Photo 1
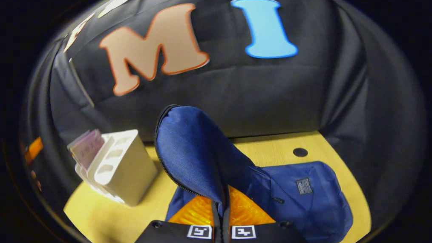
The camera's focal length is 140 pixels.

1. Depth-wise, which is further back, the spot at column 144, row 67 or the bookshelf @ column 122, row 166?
The spot at column 144, row 67
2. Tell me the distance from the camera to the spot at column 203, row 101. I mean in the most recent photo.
46.2 centimetres
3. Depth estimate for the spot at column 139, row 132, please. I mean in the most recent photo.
55.8 centimetres
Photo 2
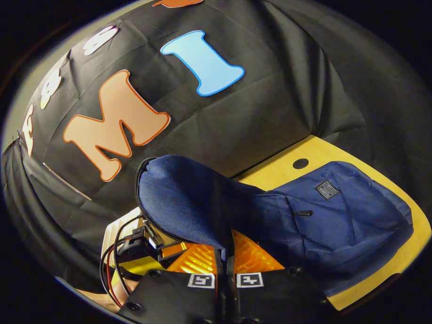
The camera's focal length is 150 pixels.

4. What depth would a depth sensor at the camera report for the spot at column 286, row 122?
46.6 centimetres
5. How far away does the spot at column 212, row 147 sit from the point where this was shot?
49.4 centimetres
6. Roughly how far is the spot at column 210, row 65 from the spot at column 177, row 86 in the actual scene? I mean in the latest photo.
12.3 centimetres
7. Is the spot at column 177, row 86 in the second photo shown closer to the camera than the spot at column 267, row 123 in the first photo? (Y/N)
Y
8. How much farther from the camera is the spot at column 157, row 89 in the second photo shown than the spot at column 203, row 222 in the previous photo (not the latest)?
32.4 centimetres
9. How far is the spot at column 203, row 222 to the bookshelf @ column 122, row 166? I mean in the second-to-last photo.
35.8 centimetres
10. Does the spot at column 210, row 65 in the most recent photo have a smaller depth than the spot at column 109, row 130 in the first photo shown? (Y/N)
Y
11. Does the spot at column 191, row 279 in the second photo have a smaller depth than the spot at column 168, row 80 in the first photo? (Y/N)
Y
